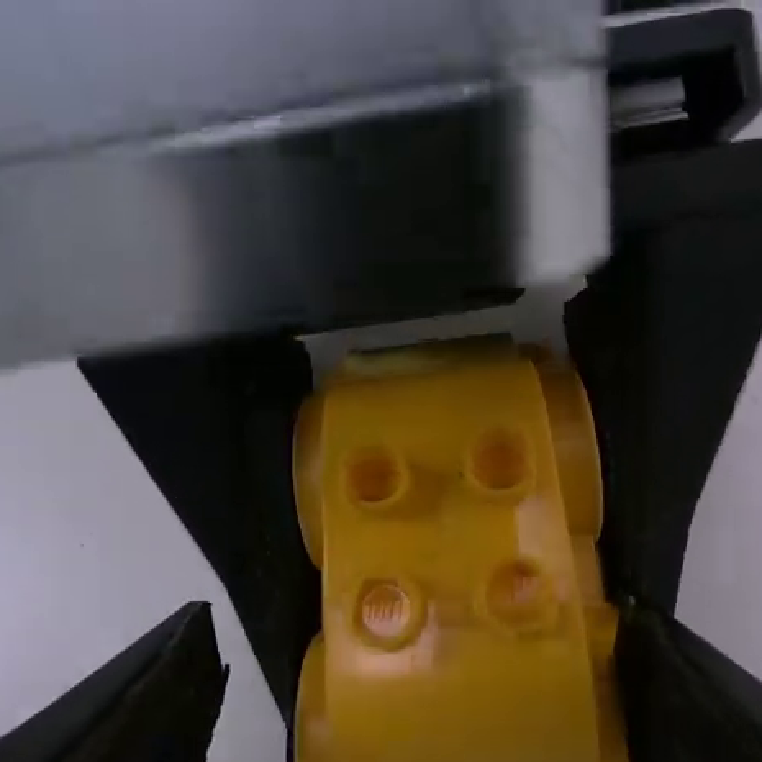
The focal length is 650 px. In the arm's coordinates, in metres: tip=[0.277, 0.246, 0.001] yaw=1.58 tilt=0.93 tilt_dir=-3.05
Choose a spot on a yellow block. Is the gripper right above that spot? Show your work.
Yellow block: at (444, 541)
Spot straight below the gripper: (417, 636)
Offset right in the image ≈ 0.005 m
Offset up in the image ≈ 0.011 m
Image right, in the arm's axes = (cos(yaw), sin(yaw)) = (cos(1.58), sin(1.58)) = (-0.009, 1.000)
Image up, in the arm's axes = (-sin(yaw), cos(yaw)) = (-1.000, -0.009)
Move = offset right · image right + offset up · image up = 0.005 · (-0.009, 1.000) + 0.011 · (-1.000, -0.009) = (-0.011, 0.005) m
Goal = tip + move = (0.277, 0.246) + (-0.011, 0.005) = (0.266, 0.251) m
Distance to move = √((-0.011)² + 0.005²) = 0.012 m
Lined up (within 0.02 m)? 0.012 < 0.02, so yes
